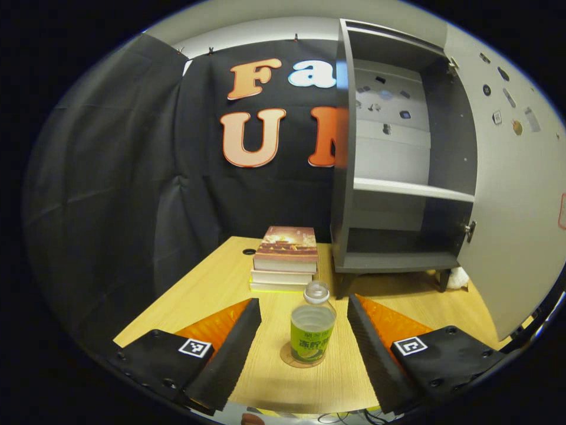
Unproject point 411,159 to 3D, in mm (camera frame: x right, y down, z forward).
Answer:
(458, -221, 538)

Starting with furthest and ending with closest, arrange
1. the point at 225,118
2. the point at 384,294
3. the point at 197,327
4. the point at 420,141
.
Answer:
the point at 225,118 → the point at 420,141 → the point at 384,294 → the point at 197,327

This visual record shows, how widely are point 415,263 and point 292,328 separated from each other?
0.349m

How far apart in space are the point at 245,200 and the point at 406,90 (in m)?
0.914

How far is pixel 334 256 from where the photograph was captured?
0.445m

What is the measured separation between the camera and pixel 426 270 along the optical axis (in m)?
0.345

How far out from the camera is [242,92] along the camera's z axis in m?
0.748

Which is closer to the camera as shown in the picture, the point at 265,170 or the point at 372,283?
the point at 372,283

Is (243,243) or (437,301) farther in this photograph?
(243,243)

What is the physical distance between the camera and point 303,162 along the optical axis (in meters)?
0.767

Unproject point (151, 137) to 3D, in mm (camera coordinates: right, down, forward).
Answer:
(-626, -393, 652)

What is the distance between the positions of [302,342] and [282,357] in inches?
5.40

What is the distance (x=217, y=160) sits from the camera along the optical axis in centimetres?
86.7

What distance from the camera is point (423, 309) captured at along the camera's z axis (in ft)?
1.086

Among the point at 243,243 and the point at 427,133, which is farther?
the point at 243,243

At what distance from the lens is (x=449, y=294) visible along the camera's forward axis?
1.146 feet

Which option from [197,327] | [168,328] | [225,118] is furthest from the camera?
[225,118]

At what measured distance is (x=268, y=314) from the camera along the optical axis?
0.397 metres

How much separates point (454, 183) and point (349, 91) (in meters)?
0.439

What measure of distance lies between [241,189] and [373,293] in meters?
0.731

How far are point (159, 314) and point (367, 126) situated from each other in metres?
0.908

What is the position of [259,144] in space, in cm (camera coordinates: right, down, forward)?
(-11.0, -34.8, 79.6)

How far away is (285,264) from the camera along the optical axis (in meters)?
0.469
